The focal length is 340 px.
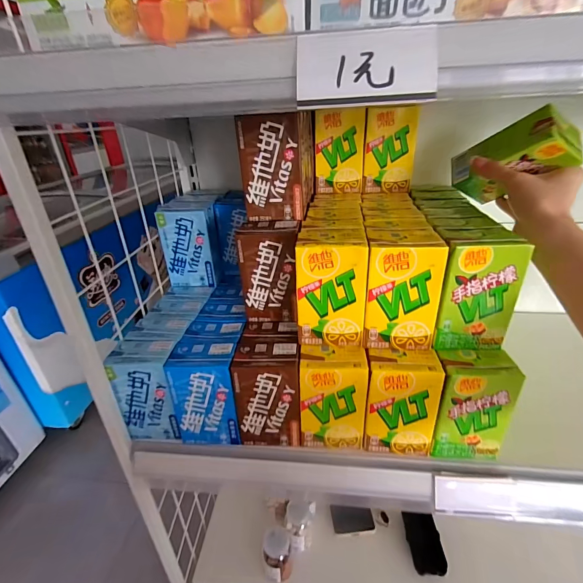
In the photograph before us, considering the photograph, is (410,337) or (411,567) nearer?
(410,337)

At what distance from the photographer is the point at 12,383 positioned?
1.130 metres

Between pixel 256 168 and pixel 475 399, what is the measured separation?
1.011ft

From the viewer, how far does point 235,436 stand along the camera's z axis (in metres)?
0.354

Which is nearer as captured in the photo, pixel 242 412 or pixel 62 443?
pixel 242 412

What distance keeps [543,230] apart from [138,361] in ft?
1.306

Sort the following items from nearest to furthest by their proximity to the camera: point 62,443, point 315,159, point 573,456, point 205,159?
point 315,159
point 205,159
point 573,456
point 62,443

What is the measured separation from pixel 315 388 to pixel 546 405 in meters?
0.583

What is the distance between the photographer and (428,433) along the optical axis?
33.0 centimetres

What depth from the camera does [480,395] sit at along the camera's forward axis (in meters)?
0.304

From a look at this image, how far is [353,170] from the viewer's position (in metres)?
0.461

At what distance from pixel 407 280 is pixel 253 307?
6.61 inches

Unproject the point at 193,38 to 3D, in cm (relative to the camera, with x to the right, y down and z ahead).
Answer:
(-6.8, -17.6, 23.5)

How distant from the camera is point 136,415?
1.180 ft

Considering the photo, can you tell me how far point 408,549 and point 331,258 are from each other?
1.856 feet

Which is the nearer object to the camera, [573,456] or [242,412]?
[242,412]

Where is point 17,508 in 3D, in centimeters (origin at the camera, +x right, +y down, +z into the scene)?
(-96.2, 76.1, 117.4)

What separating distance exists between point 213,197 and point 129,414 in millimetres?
295

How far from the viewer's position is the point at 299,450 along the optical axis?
14.04 inches

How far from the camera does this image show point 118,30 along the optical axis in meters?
0.234

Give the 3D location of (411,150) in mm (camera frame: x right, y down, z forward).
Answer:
(156, -183, 438)

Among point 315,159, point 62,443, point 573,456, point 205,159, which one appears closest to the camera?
point 315,159

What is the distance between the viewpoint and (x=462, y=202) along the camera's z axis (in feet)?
1.358
